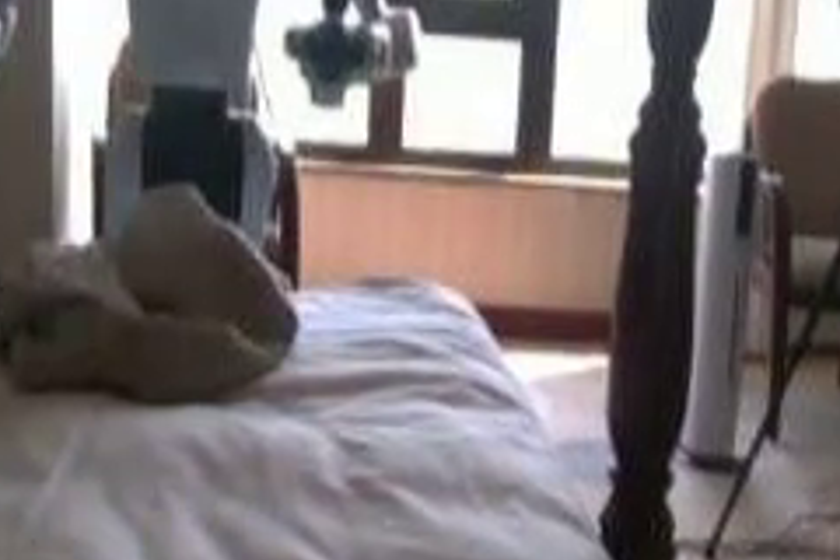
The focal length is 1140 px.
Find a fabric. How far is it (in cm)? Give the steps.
Location: (61, 320)
Opposite edges: (16, 376), (262, 257)
Span in pixels = √((262 - 16)² + (376 - 257)²) = 273 px
Actual span ≈ 29.1 cm
Distance from the camera = focal length · actual span / span in pixels = 1140 · 29.1 / 273 = 121.5 cm
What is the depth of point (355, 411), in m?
1.128
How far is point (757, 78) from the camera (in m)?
4.460
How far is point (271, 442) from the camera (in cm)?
98.4
